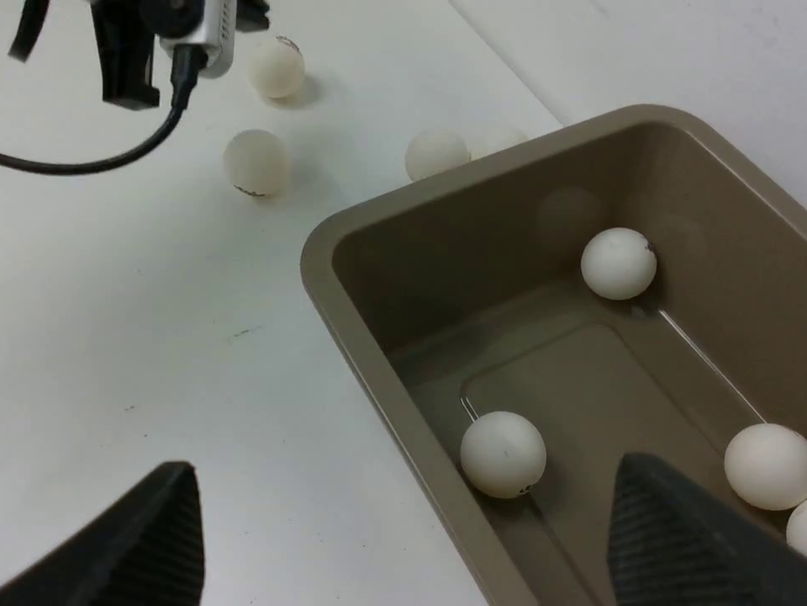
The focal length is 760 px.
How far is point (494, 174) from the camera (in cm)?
38.3
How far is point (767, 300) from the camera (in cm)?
39.0
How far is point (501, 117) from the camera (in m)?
0.589
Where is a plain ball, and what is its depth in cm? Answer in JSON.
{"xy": [772, 464], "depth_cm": 36.0}
